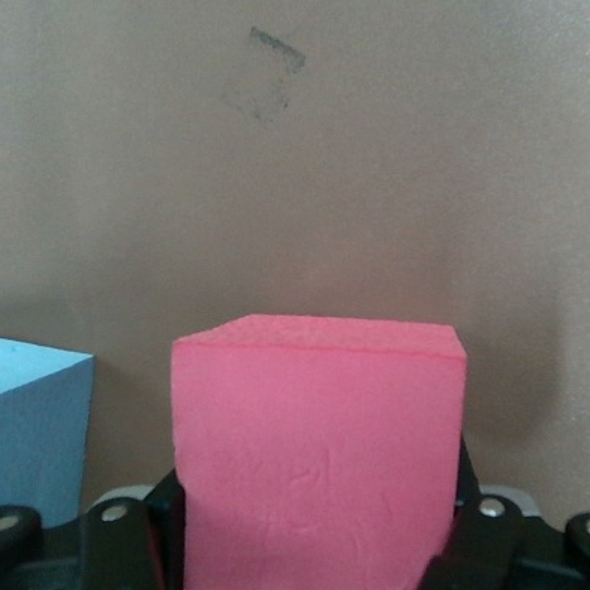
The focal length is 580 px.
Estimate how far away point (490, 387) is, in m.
0.17
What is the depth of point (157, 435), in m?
0.19
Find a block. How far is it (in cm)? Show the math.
Location: (319, 423)
Endpoints: (175, 462), (457, 462)
Apparent size = 457 - 175 = 282 px
Actual size ≈ 5.7 cm
Distance = focal length × actual size / apparent size = 580 × 5.7 / 282 = 11.7 cm
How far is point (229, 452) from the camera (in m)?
0.12
